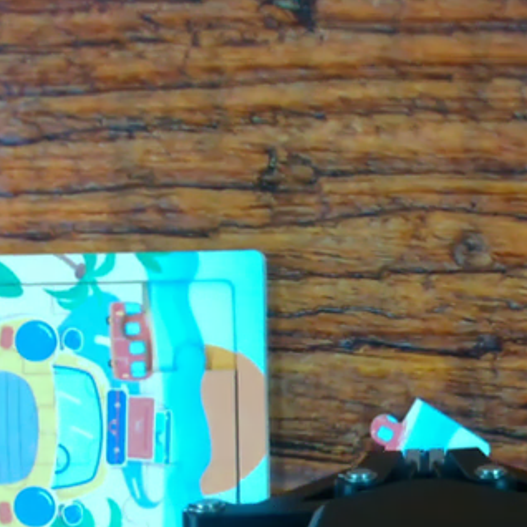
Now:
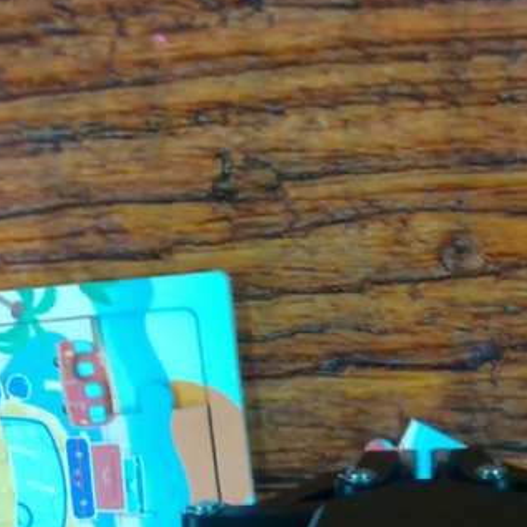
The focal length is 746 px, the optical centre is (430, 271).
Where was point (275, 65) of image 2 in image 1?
[322, 77]
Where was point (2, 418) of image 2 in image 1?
[55, 366]
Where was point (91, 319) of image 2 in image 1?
[143, 284]
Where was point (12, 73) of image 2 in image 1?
[101, 71]
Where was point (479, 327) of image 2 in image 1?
[484, 319]
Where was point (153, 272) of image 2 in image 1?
[200, 247]
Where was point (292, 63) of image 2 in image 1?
[336, 77]
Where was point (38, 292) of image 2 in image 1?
[100, 257]
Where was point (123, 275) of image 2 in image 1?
[174, 248]
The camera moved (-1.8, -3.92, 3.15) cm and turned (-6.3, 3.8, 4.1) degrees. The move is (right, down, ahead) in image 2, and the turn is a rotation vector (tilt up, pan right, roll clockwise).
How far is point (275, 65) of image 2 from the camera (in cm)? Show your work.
Match in image 1: (322, 77)
Lens distortion: small
With the camera's turn undone = (322, 77) rotated by (6.3, -3.8, -4.1) degrees = (249, -6)
Parallax in y = -6 - 65 = -71 px
Pixels from centre = -6 - 271 = -277 px
Depth = (focal length × move down - pixels from centre × move ahead) / parallax = (746 × (-3.92) - (-277) × 3.15) / (-71) = (-2924.32 - (-872.55)) / (-71) = -2051.77 / (-71) = 28.9 cm
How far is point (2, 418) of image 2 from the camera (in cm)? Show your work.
Match in image 1: (55, 366)
Lens distortion: small
With the camera's turn undone = (55, 366) rotated by (6.3, -3.8, -4.1) degrees = (0, 314)
Parallax in y = 314 - 418 = -104 px
Pixels from centre = 314 - 271 = 43 px
Depth = (focal length × move down - pixels from centre × move ahead) / parallax = (746 × (-3.92) - 43 × 3.15) / (-104) = (-2924.32 - 135.45) / (-104) = -3059.77 / (-104) = 29.4 cm
